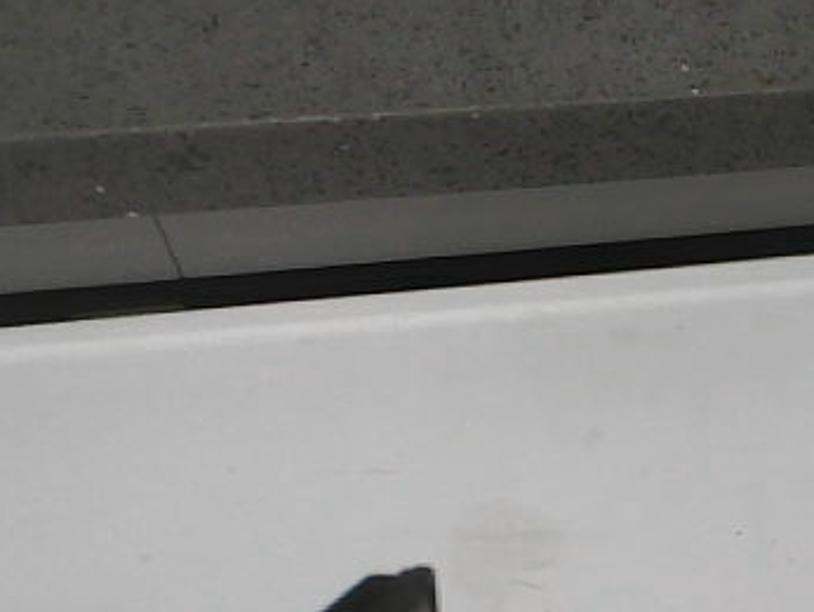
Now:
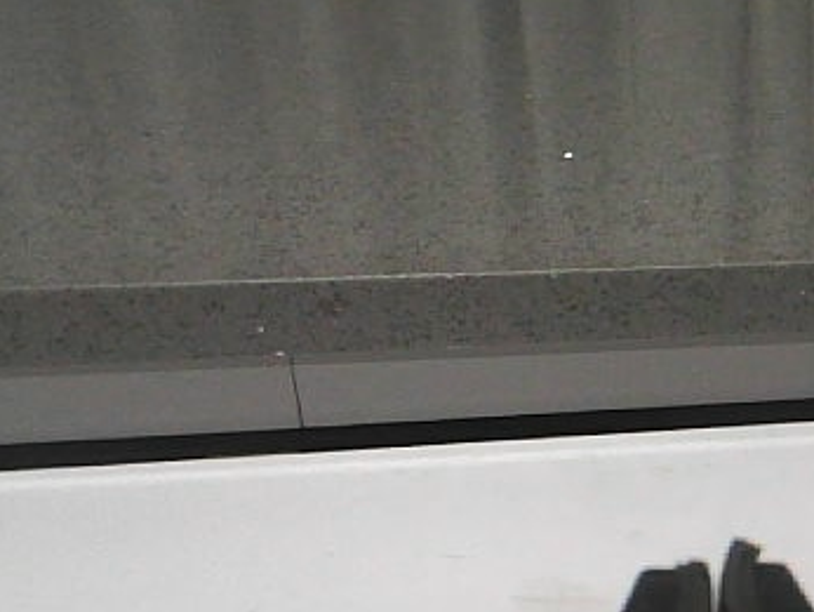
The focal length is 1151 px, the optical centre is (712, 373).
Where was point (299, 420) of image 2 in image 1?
[177, 271]
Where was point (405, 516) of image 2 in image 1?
[317, 413]
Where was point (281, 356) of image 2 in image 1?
[134, 215]
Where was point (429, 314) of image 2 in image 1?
[317, 164]
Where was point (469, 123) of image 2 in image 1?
out of view
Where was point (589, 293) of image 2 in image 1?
[524, 133]
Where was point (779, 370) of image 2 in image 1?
[767, 201]
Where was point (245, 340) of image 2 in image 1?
[83, 201]
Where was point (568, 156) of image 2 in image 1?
out of view
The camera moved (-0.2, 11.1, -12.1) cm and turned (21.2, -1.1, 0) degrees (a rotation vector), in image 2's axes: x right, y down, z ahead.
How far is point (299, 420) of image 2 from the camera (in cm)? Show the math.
Match in image 1: (177, 271)
Lens distortion: small
Without the rotation = (177, 271) rotated by (-21.2, 1.1, 0) degrees = (185, 705)
Parallax in y = 705 - 420 = 285 px
Pixels from centre = 705 - 373 = 332 px
Depth = (focal length * move down - pixels from centre * move ahead) / parallax = (1151 * 11.1 - 332 * (-12.1)) / 285 = (12776.1 - (-4017.2)) / 285 = 16793.3 / 285 = 58.9 cm
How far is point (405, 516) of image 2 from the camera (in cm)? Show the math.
Match in image 1: (317, 413)
Lens distortion: small
Without the rotation = (317, 413) rotated by (-21.2, 1.1, 0) degrees = (309, 864)
Parallax in y = 864 - 516 = 348 px
Pixels from centre = 864 - 373 = 491 px
Depth = (focal length * move down - pixels from centre * move ahead) / parallax = (1151 * 11.1 - 491 * (-12.1)) / 348 = (12776.1 - (-5941.1)) / 348 = 18717.2 / 348 = 53.8 cm
